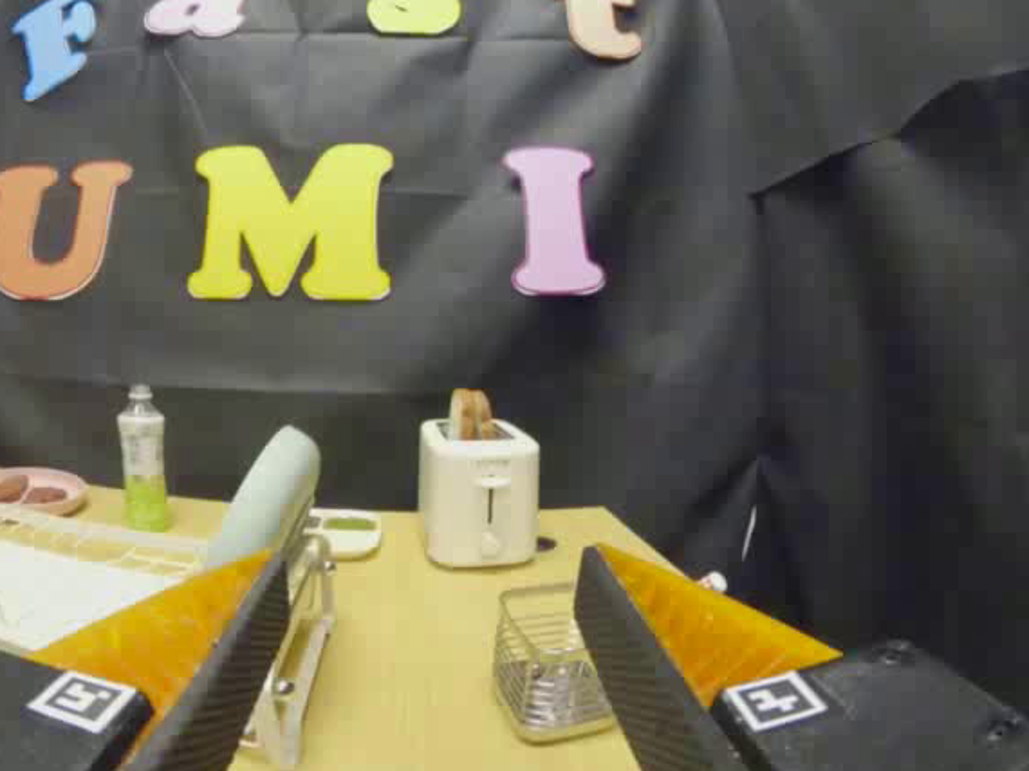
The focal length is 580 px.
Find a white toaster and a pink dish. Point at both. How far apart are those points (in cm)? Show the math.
White toaster: pixel (479, 493), depth: about 60.3 cm
Pink dish: pixel (27, 490), depth: about 69.7 cm
Difference across the image: about 68.5 cm
Depth difference = 69.7 - 60.3 = 9.4 cm
Straight-line distance = sqrt(difference across the image^2 + depth difference^2) = sqrt(68.5^2 + 9.4^2) = 69.1 cm
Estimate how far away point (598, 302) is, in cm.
95.6
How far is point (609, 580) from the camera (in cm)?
12.1
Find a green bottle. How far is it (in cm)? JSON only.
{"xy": [143, 457], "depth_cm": 65.7}
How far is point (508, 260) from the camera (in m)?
0.946
